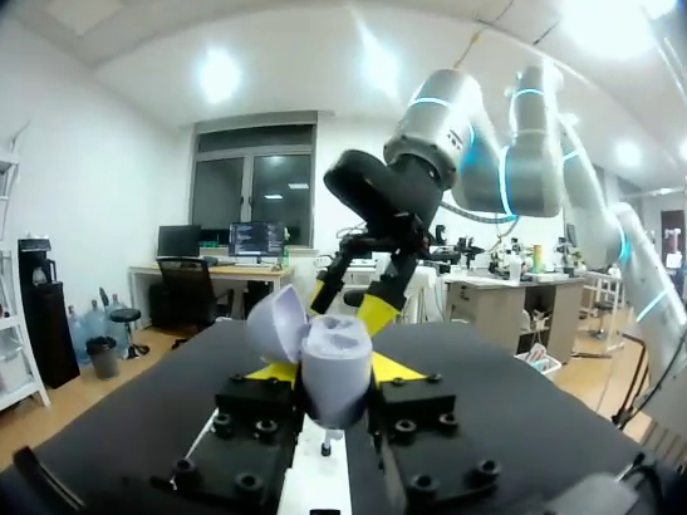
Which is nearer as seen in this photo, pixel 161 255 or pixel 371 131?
pixel 161 255

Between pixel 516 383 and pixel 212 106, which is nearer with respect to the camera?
pixel 516 383

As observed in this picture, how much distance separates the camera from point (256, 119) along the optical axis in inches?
110.26

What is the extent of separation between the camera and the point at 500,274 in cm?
161.4

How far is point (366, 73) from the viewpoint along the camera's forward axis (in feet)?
6.54

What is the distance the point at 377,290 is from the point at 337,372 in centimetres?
12.2

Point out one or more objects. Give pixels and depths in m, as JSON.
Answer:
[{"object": "case", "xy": [334, 368], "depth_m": 0.085}]

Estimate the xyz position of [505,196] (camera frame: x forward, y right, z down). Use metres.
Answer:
(0.294, 0.213, -0.079)

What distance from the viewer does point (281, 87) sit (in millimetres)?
2181

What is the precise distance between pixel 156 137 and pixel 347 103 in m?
2.27

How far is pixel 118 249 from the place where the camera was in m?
1.87

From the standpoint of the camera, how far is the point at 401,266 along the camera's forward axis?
0.20 meters

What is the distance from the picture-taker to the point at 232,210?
2.96m

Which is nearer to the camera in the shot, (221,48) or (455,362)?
(455,362)

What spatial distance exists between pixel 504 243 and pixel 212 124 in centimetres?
367.0

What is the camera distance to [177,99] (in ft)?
6.62

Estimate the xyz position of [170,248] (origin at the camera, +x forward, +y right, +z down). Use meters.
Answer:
(2.397, -1.854, -0.097)

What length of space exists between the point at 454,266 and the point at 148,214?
3.05m
